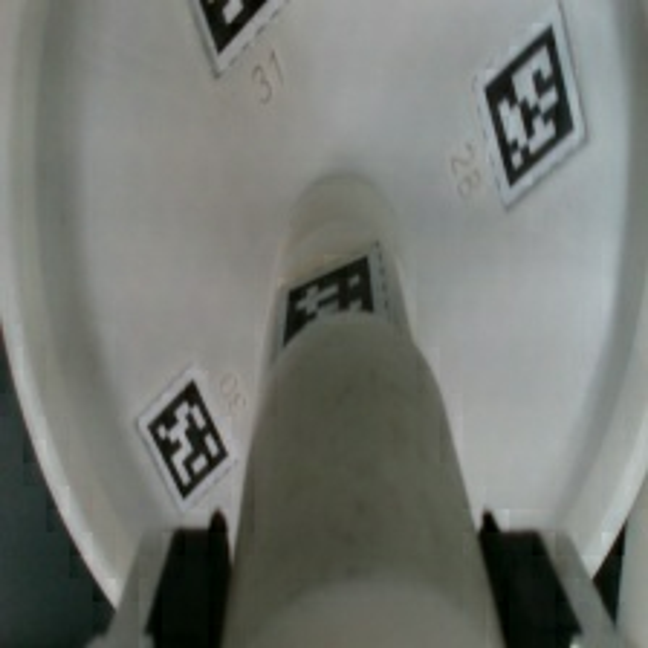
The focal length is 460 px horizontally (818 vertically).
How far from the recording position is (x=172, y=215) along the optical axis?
0.145 m

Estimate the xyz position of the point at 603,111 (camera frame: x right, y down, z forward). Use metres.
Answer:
(0.080, -0.034, 0.134)

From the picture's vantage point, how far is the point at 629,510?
0.152 m

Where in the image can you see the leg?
(354,435)

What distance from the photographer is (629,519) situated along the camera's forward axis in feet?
0.551

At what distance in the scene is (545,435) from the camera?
0.160m

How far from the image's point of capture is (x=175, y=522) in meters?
0.171

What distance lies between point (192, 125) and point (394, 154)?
61 millimetres

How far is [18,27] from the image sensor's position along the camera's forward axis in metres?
0.124

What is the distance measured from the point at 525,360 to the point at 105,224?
5.48 inches

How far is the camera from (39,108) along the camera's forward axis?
13.5 centimetres

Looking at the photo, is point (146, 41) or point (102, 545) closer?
point (146, 41)

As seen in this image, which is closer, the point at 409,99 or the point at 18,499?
the point at 409,99

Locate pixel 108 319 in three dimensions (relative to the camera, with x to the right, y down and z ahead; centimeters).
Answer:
(-7.3, 0.0, 15.3)

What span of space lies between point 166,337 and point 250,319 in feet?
0.094

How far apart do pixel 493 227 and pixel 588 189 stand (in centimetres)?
2.8

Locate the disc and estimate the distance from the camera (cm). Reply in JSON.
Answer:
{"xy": [175, 232], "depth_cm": 14.6}

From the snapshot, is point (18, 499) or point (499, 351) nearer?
point (499, 351)

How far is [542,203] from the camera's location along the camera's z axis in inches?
5.57
